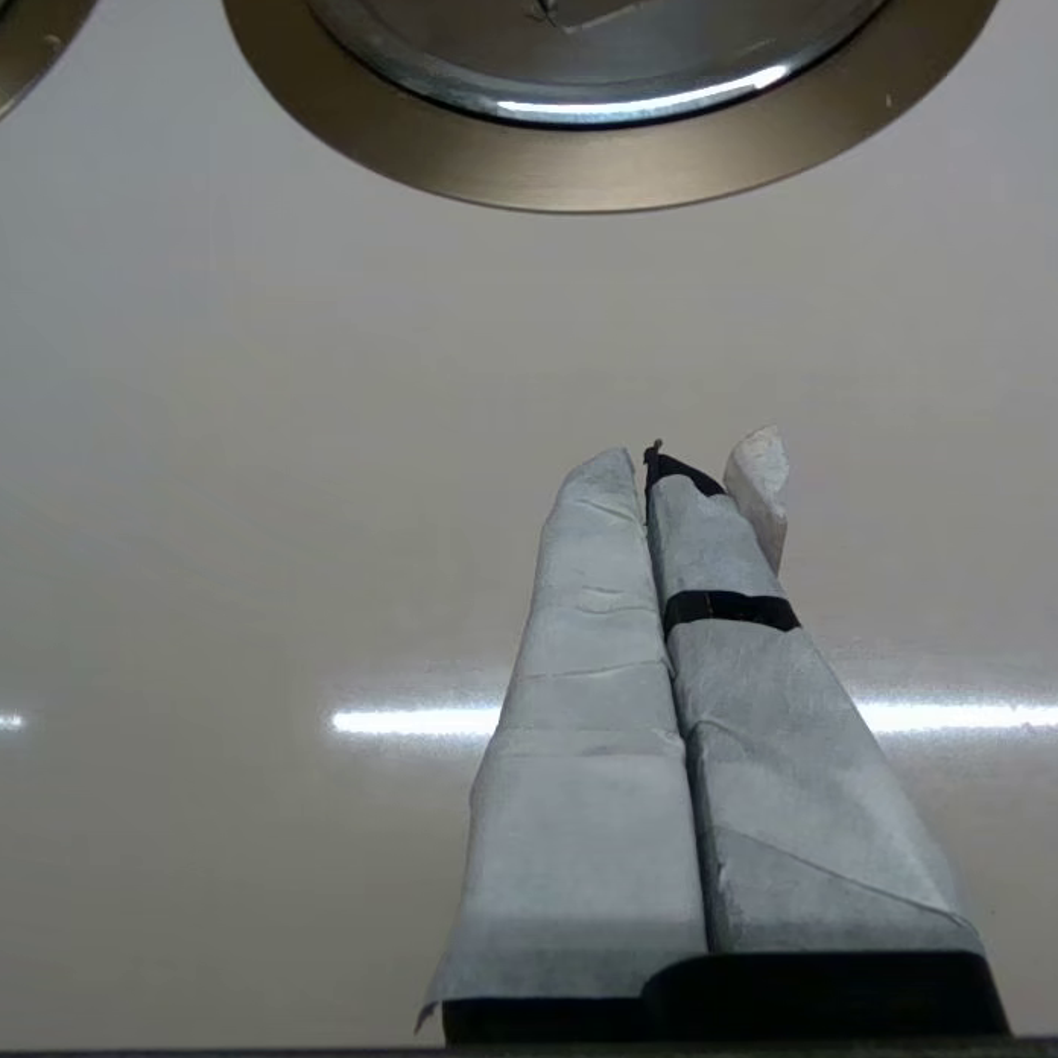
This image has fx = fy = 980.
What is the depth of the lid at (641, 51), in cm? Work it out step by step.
Actual size ≈ 16.6 cm
Endpoints: (351, 51), (827, 51)
Apparent size = 827 - 351 = 476 px
Distance = focal length × actual size / apparent size = 980 × 16.6 / 476 = 34.2 cm
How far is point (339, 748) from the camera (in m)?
0.27
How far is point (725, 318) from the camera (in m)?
0.30
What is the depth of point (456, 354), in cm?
30.8
